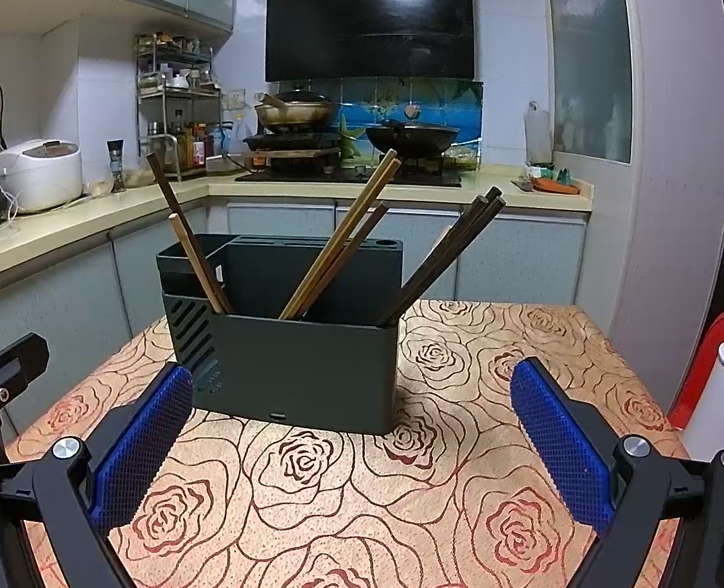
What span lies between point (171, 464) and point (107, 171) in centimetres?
123.7

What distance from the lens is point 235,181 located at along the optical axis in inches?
49.02

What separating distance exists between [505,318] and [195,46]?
1.615 metres

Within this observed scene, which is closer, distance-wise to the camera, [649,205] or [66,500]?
[66,500]

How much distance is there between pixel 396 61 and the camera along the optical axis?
4.316 feet

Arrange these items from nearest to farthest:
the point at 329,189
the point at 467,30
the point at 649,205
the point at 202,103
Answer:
the point at 649,205 < the point at 329,189 < the point at 467,30 < the point at 202,103

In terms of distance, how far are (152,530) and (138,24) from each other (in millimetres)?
1598

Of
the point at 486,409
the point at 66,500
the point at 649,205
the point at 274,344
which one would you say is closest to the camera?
the point at 66,500

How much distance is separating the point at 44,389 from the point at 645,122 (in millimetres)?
1418

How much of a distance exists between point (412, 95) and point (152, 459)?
1.635 meters

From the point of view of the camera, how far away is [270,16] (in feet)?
4.276

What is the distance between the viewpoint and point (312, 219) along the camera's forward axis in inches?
45.77

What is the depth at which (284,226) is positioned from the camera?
119.0 centimetres

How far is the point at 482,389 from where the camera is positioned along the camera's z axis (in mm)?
406

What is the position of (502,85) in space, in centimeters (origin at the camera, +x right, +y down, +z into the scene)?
(57.6, -83.0, 136.7)

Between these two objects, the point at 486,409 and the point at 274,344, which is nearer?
the point at 274,344

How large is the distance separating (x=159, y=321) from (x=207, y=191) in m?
0.772

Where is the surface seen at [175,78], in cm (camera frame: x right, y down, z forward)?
(-72.6, -82.2, 124.6)

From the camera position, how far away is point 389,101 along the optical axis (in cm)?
148.2

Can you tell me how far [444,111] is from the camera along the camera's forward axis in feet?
4.785

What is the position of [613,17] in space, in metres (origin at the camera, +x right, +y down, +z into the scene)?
(0.653, -0.679, 0.664)

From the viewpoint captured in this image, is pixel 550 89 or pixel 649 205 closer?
pixel 649 205

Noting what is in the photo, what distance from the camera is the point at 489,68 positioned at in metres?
1.350
